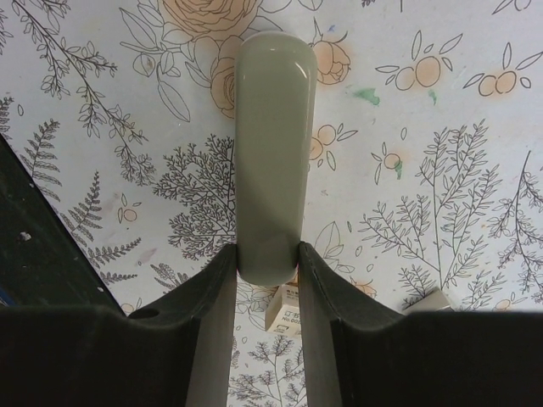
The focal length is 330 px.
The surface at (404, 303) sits 0.22m from the camera.
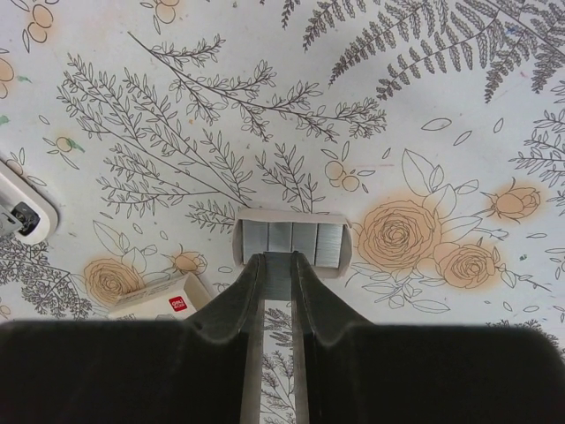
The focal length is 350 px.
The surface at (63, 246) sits 0.21m from the camera.
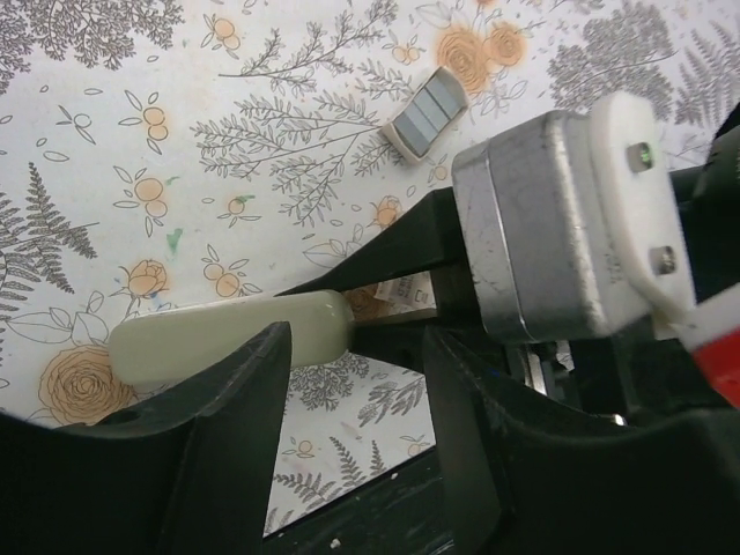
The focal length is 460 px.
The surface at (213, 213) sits 0.24m from the camera.
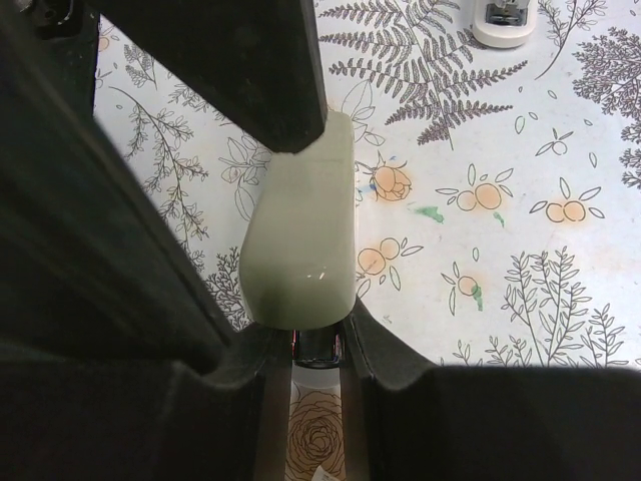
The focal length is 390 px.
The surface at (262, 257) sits 0.09m from the camera.
